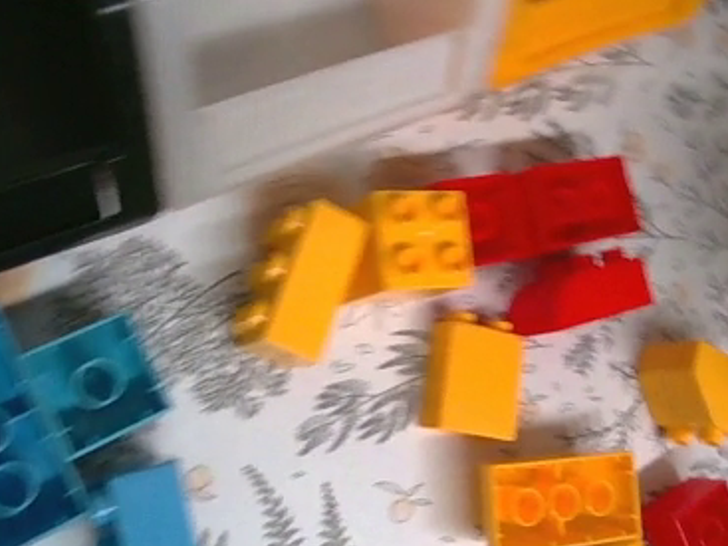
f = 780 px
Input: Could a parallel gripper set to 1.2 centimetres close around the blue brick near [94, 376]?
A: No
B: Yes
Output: A
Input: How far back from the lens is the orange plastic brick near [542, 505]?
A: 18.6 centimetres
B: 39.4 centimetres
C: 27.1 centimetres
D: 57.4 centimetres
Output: C
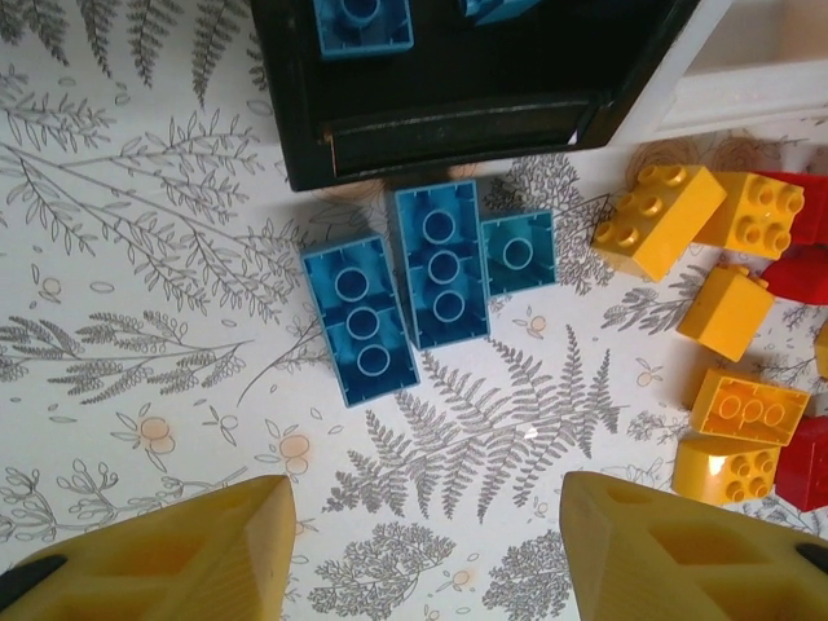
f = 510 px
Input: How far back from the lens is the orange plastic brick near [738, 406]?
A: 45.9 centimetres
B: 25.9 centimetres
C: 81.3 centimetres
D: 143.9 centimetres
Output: B
